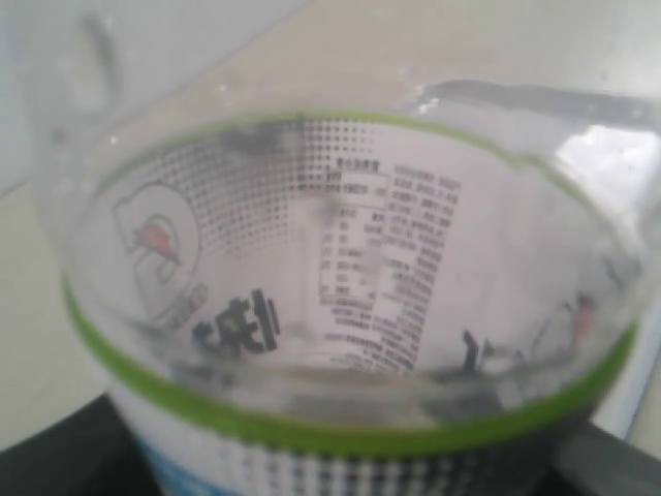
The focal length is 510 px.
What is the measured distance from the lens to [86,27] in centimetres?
41.1

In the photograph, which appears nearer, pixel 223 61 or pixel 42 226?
pixel 42 226

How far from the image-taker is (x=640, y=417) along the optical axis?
0.189 metres

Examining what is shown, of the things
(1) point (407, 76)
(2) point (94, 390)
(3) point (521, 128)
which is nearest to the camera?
(2) point (94, 390)

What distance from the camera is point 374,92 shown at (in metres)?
0.433

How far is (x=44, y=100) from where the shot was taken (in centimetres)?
40.6

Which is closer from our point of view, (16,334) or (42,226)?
(16,334)

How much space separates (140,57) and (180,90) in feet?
0.176

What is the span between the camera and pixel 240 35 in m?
0.535

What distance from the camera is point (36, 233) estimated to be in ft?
1.201

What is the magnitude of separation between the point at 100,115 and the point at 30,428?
289mm

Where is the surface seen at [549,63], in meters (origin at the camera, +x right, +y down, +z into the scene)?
(0.177, -0.129, 0.411)

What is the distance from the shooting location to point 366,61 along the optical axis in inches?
19.14

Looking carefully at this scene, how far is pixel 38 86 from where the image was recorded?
1.308 ft

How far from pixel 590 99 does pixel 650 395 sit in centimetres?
23.3

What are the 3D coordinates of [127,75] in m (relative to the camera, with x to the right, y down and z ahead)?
(-0.179, -0.132, 0.455)

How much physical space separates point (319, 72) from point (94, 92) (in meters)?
0.199

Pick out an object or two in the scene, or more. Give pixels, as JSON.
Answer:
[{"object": "label", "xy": [341, 258]}]
